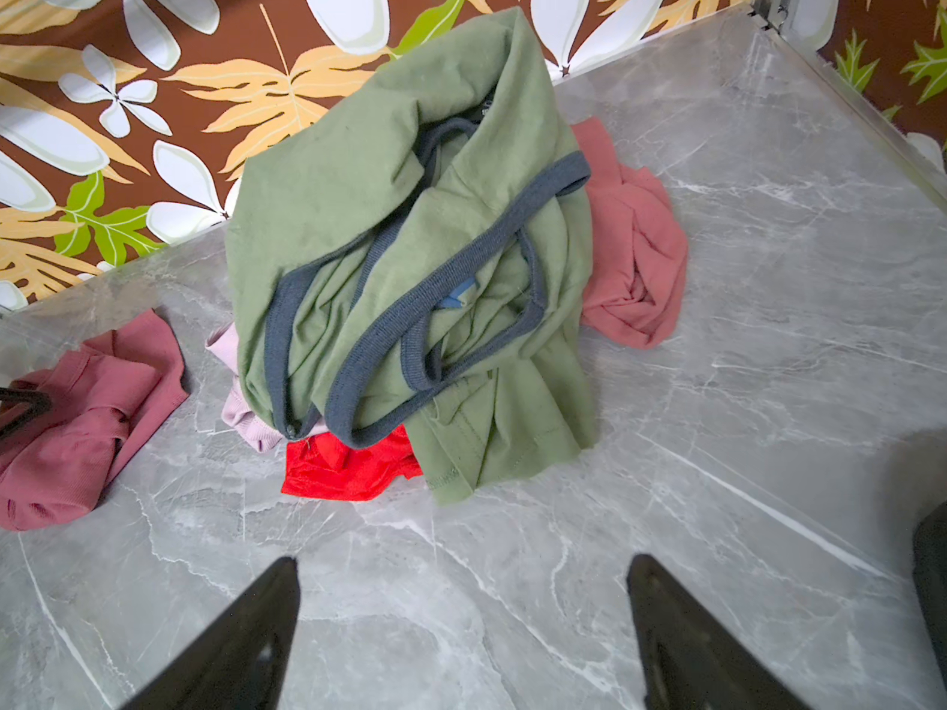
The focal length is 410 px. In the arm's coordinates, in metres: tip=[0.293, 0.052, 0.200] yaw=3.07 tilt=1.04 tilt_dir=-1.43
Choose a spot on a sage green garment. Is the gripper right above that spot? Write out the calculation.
Sage green garment: pixel (506, 423)
Where the gripper would land: (559, 594)
Offset right in the image: about -0.018 m
Offset up in the image: about 0.091 m
Image right, in the arm's axes = (cos(yaw), sin(yaw)) = (cos(3.07), sin(3.07)) = (-0.997, 0.072)
Image up, in the arm's axes = (-sin(yaw), cos(yaw)) = (-0.072, -0.997)
Move = offset right * image right + offset up * image up = -0.018 * (-0.997, 0.072) + 0.091 * (-0.072, -0.997) = (0.011, -0.092) m
Goal = tip + move = (0.293, 0.052) + (0.011, -0.092) = (0.304, -0.040) m
Distance to move = sqrt(0.011^2 + (-0.092)^2) = 0.093 m
Lined up (within 0.02 m)? 0.093 >= 0.02, so no
